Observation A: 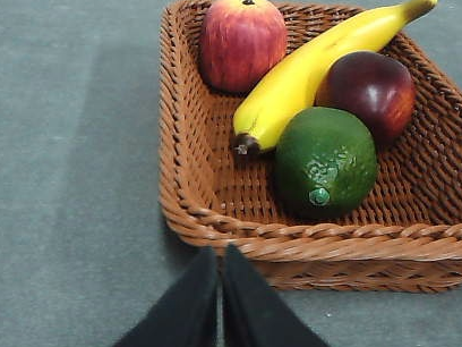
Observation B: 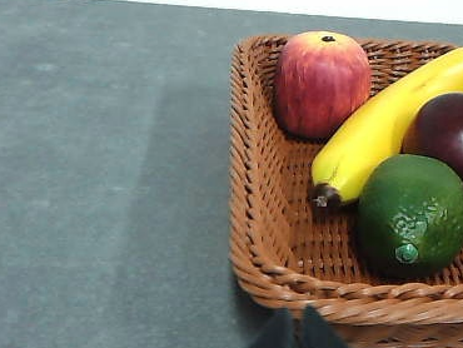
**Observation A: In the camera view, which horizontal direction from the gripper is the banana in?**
Right

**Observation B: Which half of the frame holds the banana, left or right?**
Right

